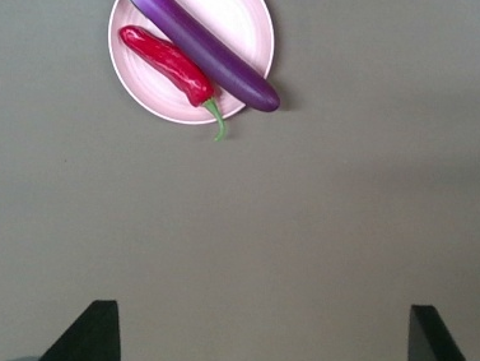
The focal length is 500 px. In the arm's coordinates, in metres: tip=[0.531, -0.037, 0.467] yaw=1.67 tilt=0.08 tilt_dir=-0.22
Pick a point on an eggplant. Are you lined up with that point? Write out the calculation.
Eggplant: pixel (196, 36)
Going straight down, the gripper lands at: (297, 134)
Error right in the image ≈ -0.109 m
Error up in the image ≈ 0.122 m
Image right, in the arm's axes = (cos(yaw), sin(yaw)) = (cos(1.67), sin(1.67)) = (-0.099, 0.995)
Image up, in the arm's axes = (-sin(yaw), cos(yaw)) = (-0.995, -0.099)
Move = error right · image right + error up · image up = -0.109 · (-0.099, 0.995) + 0.122 · (-0.995, -0.099) = (-0.111, -0.121) m
Target = tip + move = (0.531, -0.037) + (-0.111, -0.121) = (0.420, -0.158) m
Length of the move = √((-0.111)² + (-0.121)²) = 0.164 m
Lined up (within 0.02 m)? 0.164 ≥ 0.02, so no
